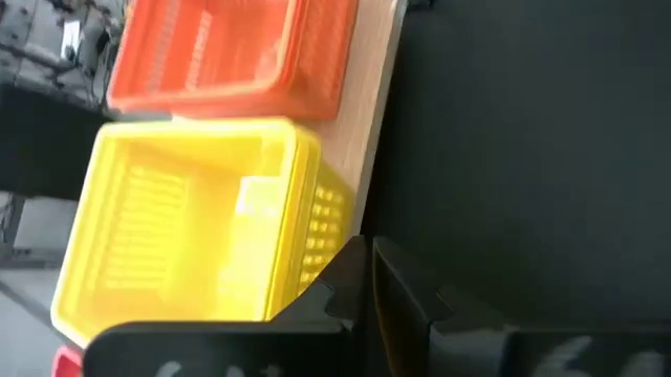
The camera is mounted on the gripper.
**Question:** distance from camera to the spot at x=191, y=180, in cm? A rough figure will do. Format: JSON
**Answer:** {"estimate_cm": 26}

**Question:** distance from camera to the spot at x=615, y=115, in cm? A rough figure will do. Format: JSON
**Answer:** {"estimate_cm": 17}

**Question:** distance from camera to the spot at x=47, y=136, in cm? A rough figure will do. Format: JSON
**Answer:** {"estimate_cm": 214}

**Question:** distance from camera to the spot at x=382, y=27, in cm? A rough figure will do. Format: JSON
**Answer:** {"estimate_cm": 21}

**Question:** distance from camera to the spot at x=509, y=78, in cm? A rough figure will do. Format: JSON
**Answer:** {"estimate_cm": 21}

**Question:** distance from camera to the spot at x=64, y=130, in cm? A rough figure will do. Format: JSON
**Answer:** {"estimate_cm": 222}

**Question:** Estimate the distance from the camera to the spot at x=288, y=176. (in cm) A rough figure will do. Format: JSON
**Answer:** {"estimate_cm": 15}

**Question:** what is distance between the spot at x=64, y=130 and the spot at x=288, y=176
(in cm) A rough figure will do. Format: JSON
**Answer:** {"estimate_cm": 276}

